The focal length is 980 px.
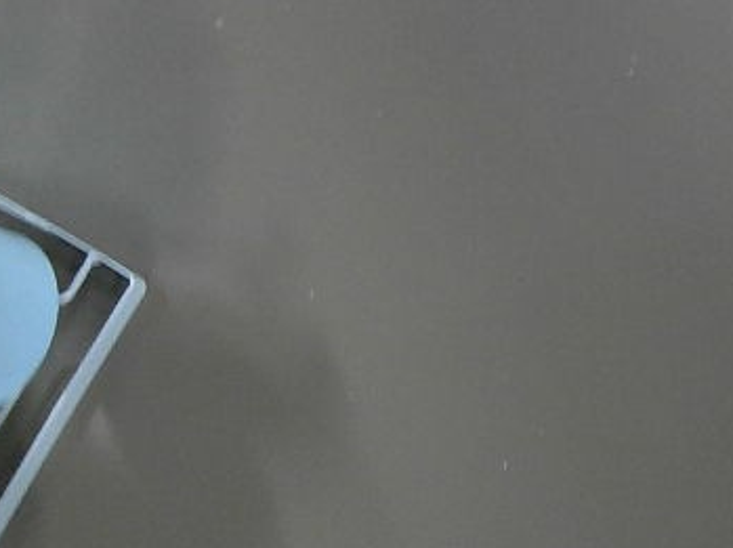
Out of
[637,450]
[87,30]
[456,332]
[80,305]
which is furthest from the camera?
[87,30]

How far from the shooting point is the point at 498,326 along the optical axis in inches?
17.69

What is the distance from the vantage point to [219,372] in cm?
47.3

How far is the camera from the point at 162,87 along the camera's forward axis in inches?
20.14

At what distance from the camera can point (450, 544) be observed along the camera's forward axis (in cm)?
43.2

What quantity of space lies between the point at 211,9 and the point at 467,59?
0.449ft

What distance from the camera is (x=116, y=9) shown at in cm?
52.7

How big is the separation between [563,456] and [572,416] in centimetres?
1.8

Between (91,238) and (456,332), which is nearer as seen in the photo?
(456,332)

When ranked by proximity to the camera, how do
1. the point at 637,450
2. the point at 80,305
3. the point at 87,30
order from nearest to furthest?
the point at 637,450
the point at 80,305
the point at 87,30

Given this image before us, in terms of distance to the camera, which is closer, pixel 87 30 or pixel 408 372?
pixel 408 372

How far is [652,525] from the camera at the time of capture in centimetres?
41.6

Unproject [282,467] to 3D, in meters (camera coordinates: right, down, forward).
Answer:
(-0.038, 0.089, 0.456)

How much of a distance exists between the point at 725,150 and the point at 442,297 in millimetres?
151

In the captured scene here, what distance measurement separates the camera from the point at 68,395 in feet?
1.585

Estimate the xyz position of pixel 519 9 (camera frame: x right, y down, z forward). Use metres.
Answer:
(0.076, -0.132, 0.482)

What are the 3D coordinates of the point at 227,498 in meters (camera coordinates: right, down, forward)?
(-0.063, 0.103, 0.458)

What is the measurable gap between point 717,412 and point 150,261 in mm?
278

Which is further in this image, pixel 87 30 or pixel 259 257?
pixel 87 30

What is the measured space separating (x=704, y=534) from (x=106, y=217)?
1.055 ft

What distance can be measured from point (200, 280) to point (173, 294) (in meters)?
0.015

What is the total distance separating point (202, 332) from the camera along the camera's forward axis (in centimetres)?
47.9

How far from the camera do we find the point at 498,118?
472 mm
